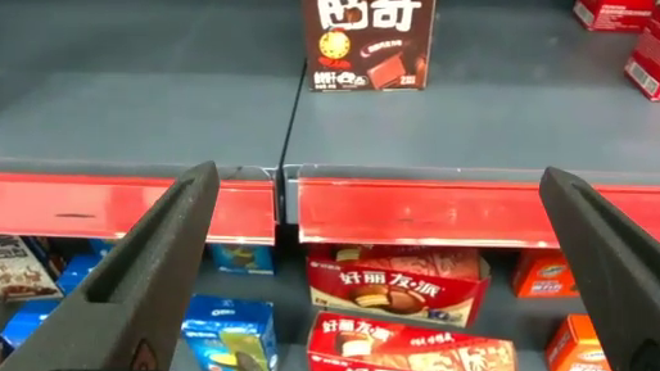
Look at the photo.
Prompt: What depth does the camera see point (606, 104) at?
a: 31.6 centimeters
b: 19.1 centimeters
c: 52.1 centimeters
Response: a

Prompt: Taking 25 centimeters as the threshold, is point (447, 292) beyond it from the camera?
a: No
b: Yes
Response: b

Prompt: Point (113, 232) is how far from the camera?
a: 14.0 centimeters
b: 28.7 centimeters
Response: b

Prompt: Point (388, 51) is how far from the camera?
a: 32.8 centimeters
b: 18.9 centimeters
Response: a

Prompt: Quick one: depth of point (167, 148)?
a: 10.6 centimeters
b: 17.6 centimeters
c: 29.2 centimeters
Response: c

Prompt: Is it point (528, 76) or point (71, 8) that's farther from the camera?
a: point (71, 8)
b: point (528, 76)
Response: a

